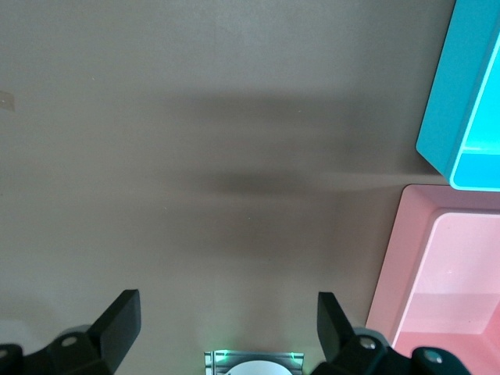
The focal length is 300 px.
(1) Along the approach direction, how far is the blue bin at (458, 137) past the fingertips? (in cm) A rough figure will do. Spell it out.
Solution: sixteen centimetres
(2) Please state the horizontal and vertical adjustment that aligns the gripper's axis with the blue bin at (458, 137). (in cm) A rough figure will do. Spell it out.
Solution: right twenty-three centimetres; up ten centimetres
